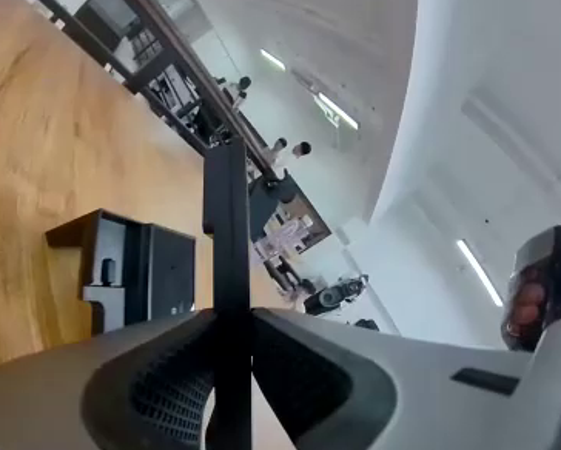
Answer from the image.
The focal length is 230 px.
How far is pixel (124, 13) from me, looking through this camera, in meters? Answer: 3.266 m.
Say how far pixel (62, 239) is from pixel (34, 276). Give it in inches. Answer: 1.6 in.
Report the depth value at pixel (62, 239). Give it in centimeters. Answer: 14.5 cm.
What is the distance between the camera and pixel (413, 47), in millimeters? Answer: 1103 mm.
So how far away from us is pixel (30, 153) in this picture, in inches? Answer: 6.1 in.
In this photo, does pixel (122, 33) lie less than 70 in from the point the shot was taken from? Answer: No.
